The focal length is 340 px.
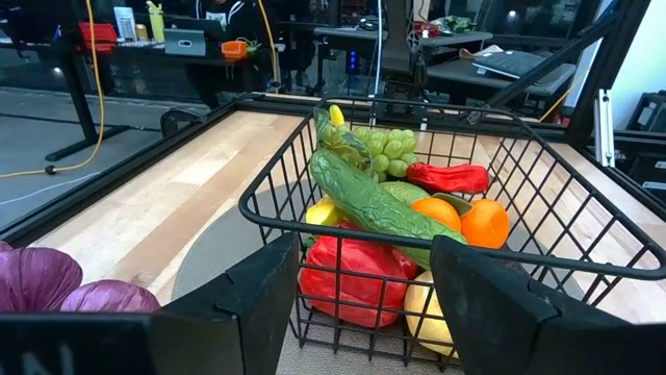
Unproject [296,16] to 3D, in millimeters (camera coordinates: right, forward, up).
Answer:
(-326, 2732, 1420)

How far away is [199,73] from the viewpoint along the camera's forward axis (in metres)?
2.154

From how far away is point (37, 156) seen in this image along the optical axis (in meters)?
2.633

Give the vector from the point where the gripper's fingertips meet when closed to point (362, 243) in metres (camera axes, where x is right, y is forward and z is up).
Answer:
(0.009, 0.138, -0.020)

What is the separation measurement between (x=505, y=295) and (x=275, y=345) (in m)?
0.052

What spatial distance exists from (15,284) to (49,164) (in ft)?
10.110

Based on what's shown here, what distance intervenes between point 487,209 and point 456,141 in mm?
435

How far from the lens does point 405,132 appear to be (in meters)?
0.367

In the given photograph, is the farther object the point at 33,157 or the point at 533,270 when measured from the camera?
the point at 33,157

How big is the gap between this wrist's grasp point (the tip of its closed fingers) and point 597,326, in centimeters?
6.8

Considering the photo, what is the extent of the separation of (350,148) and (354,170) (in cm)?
2.9

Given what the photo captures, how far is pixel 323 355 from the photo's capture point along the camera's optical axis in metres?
0.246

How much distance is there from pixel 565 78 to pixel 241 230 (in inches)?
36.40

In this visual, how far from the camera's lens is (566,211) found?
43.1 cm

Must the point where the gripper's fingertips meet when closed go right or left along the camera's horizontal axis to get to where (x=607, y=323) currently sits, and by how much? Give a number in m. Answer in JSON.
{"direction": "right", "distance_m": 0.032}

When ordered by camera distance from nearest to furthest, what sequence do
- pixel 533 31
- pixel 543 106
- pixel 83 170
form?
pixel 543 106
pixel 83 170
pixel 533 31

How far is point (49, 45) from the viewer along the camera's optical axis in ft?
6.949

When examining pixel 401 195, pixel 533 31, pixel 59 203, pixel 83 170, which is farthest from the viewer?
pixel 533 31

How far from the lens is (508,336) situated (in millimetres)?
65

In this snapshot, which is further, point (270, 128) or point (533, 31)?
point (533, 31)

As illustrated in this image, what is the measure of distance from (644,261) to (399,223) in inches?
12.57

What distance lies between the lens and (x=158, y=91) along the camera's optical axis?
3.470m

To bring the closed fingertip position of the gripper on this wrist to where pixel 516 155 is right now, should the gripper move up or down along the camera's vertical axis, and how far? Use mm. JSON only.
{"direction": "up", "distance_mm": 82}

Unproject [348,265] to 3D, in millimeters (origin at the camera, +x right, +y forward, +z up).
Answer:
(9, 238, -53)

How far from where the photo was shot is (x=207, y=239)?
34.9 cm

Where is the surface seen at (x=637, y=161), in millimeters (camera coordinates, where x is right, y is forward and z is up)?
(592, 653, 56)

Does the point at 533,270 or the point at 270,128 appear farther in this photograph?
the point at 270,128
